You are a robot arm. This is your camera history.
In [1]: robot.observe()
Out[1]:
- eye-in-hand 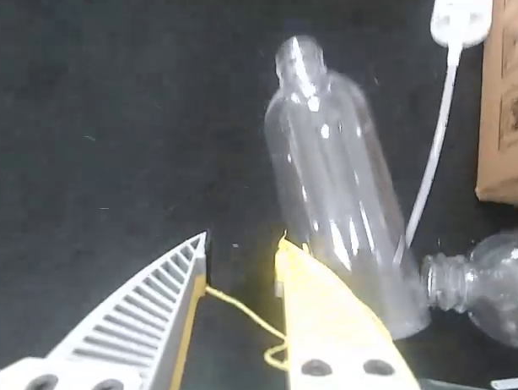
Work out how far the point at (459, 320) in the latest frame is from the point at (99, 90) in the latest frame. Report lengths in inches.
Approx. 7.2 inches
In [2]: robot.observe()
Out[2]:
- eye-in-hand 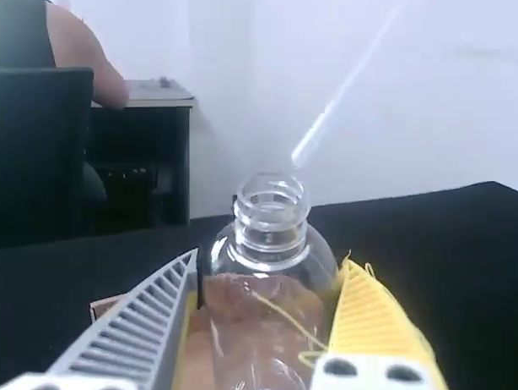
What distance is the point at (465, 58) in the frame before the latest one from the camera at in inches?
Approx. 7.0 inches
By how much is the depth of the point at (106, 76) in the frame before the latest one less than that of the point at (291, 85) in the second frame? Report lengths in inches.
45.2 inches
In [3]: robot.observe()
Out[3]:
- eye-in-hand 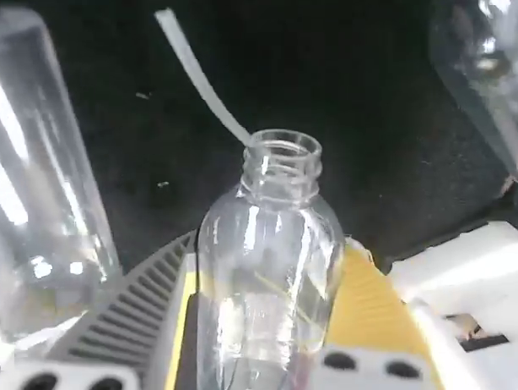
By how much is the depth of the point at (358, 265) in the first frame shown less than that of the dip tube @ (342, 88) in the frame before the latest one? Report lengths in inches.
38.5 inches
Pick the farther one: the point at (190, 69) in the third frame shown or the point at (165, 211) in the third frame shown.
The point at (165, 211) in the third frame shown
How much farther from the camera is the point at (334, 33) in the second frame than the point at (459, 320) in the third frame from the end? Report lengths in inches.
37.7 inches
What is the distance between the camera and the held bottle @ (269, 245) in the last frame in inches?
Approx. 4.1 inches
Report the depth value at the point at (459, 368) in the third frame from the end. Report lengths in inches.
Approx. 6.0 inches
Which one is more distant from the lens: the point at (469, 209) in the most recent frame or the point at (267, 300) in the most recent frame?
The point at (469, 209) in the most recent frame
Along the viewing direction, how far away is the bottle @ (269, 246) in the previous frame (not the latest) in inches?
Approx. 4.3 inches
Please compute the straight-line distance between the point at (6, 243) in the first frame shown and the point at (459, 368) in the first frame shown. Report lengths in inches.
Approx. 7.6 inches
